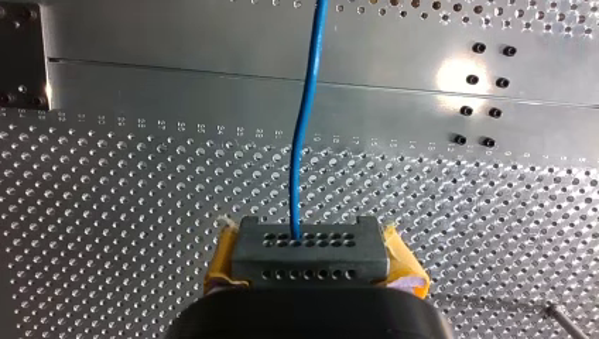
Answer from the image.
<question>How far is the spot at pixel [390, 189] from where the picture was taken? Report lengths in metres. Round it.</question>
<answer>It's 0.46 m away.</answer>
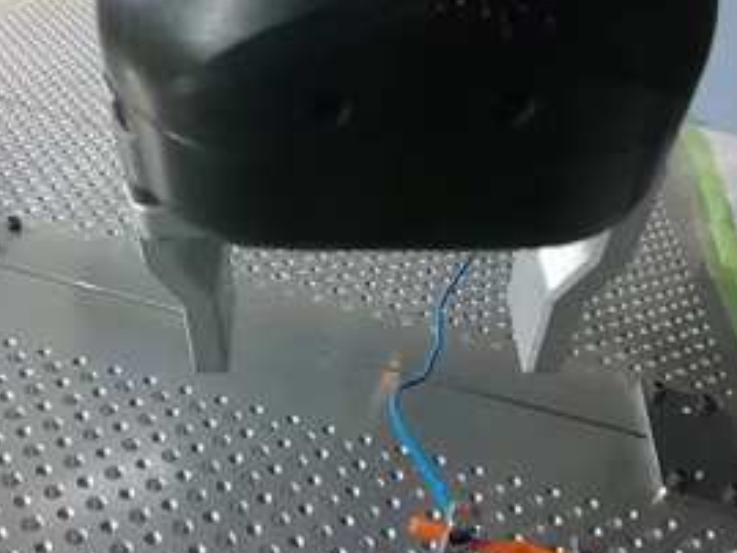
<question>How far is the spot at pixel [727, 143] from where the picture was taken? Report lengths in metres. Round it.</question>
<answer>It's 1.04 m away.</answer>
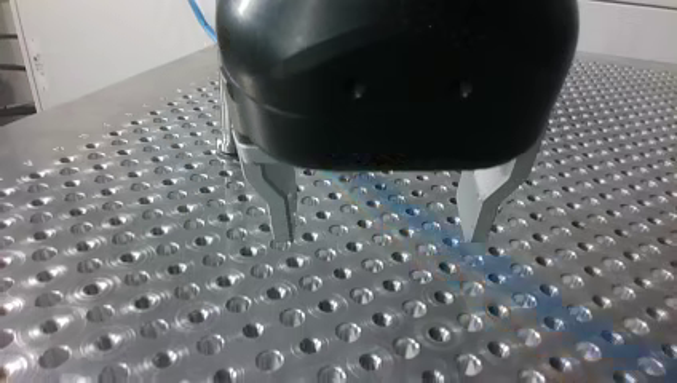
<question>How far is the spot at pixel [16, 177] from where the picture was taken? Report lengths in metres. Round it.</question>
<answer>It's 0.23 m away.</answer>
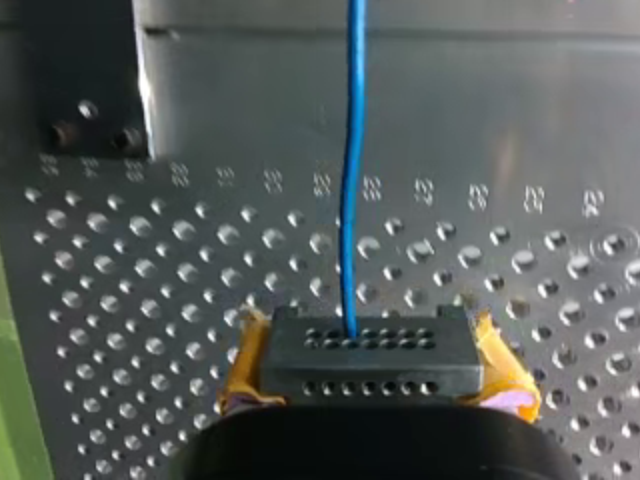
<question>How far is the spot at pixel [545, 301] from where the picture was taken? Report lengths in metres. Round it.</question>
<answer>It's 0.23 m away.</answer>
